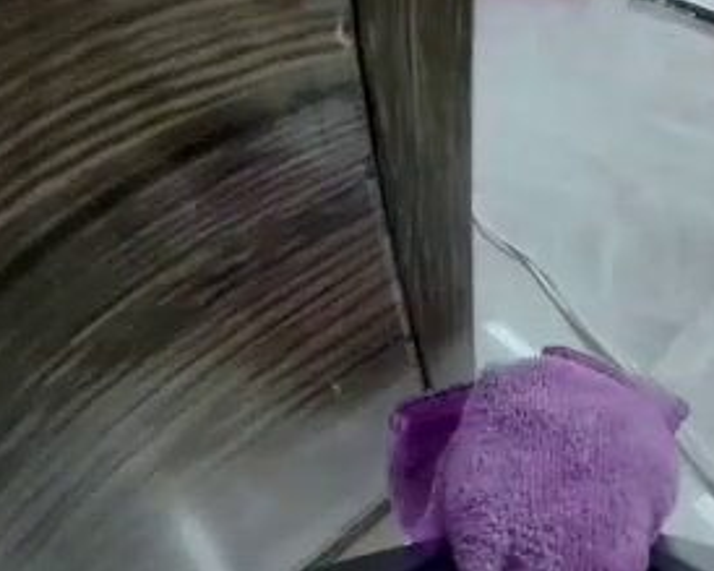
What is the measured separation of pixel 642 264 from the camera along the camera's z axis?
0.46 meters

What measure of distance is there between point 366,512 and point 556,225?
53.4 centimetres

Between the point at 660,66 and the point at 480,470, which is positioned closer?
the point at 480,470

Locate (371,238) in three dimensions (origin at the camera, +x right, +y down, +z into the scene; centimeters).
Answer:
(0.2, -0.8, 7.5)

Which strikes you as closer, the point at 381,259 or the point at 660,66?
the point at 381,259

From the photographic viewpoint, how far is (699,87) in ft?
3.10

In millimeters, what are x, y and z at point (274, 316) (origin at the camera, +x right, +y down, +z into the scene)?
(-14, 5, 74)

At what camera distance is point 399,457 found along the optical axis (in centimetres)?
9.7

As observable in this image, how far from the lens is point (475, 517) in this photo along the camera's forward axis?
0.07 meters

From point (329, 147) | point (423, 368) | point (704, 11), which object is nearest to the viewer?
point (329, 147)

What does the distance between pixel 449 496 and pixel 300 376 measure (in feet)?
0.13

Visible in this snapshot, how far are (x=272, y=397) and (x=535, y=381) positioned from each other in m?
0.06

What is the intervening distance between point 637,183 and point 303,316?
2.473 feet

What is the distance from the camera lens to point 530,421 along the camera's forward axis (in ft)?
0.23

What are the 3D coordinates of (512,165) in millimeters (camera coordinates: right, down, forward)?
(266, -228, 681)

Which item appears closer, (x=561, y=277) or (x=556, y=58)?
(x=561, y=277)

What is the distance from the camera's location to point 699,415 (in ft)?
0.98

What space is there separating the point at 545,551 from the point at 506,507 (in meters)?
0.01

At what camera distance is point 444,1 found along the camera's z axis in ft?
0.17

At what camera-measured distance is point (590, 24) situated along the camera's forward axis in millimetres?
1486

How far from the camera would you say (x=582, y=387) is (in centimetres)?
7.4

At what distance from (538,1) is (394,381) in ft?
8.43

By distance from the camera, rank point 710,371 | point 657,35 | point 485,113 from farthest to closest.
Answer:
point 657,35, point 485,113, point 710,371
